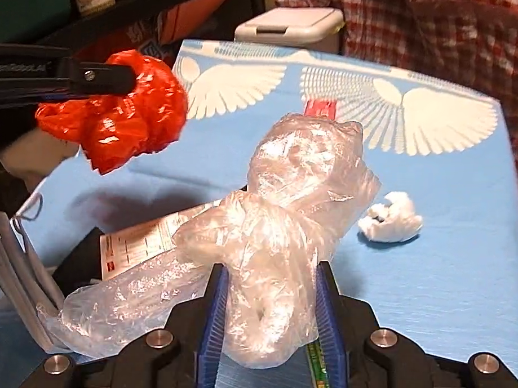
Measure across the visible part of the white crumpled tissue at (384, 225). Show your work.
Physical size ≈ 4.2 cm
Edge pixels: (365, 238), (414, 206)
Size in the image = √((414 − 365)² + (238 − 206)²) = 59 px
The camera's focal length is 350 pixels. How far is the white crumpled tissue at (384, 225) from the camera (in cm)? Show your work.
Distance from the camera = focal length × physical size ÷ size in the image = 350 × 4.2 ÷ 59 = 24.9 cm
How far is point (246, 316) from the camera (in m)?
0.119
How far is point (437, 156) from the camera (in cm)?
32.1
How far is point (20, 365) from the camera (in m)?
0.179
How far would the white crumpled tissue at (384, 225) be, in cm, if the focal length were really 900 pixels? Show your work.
Distance from the camera = focal length × physical size ÷ size in the image = 900 × 4.2 ÷ 59 = 64.1 cm
